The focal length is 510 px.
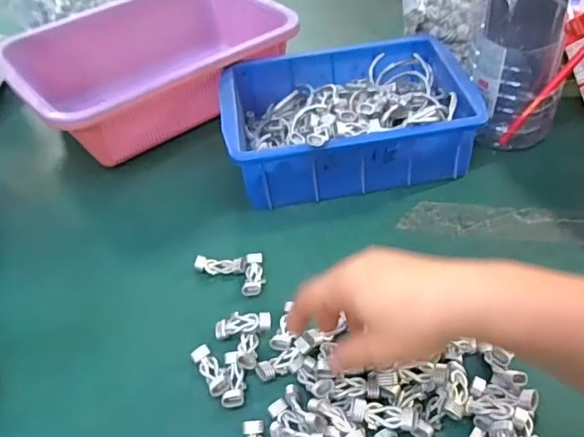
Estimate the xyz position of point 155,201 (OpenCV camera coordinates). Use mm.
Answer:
(-141, -15, 557)

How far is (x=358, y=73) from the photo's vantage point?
0.594m

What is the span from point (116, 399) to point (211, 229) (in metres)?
0.184

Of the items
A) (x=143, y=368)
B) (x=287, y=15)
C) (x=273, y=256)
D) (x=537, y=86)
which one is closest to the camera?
(x=143, y=368)

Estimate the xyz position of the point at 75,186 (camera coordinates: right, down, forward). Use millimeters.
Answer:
(-231, -32, 587)

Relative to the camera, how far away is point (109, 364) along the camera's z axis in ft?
1.345

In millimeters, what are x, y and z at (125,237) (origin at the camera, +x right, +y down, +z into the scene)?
(-162, 21, 525)

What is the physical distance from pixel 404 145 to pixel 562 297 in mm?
268

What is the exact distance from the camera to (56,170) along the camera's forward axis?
0.609 m

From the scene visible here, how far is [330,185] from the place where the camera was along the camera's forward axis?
50.2 centimetres

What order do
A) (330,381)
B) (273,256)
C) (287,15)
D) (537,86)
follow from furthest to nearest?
(287,15), (537,86), (273,256), (330,381)

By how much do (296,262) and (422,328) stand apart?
206 mm

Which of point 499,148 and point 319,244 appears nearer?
point 319,244

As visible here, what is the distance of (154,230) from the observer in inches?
20.69

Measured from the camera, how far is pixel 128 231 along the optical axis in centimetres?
53.0

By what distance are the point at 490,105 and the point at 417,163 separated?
0.104 metres

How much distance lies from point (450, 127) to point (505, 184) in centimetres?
9.5

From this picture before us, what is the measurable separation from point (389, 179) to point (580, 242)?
0.184 metres

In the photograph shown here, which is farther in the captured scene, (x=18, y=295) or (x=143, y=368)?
(x=18, y=295)

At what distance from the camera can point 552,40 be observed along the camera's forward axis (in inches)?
19.62

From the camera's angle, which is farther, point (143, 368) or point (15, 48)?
point (15, 48)

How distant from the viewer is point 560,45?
49.9cm

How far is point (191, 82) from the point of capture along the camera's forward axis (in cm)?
57.7
